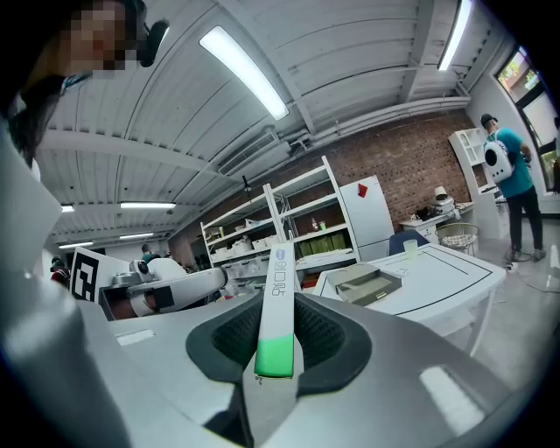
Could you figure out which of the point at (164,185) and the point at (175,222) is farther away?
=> the point at (175,222)
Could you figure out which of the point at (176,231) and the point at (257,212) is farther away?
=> the point at (176,231)
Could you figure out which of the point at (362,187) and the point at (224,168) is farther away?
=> the point at (224,168)
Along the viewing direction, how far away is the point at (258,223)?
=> 220 centimetres
